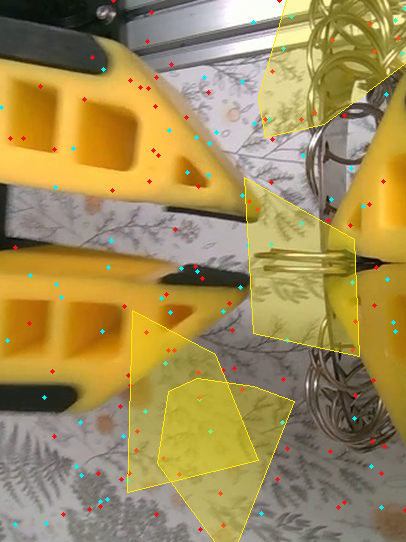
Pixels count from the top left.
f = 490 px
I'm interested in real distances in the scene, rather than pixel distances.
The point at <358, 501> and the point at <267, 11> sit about 34 cm from each other.
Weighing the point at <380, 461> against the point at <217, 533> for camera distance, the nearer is the point at <380, 461>.
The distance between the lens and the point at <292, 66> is 32 cm.
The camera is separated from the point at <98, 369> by 9 cm.
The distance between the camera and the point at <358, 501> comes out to 34 cm.
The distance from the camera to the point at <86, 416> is 45 cm.
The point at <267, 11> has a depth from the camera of 32 cm.
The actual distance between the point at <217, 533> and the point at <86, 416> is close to 16 cm.
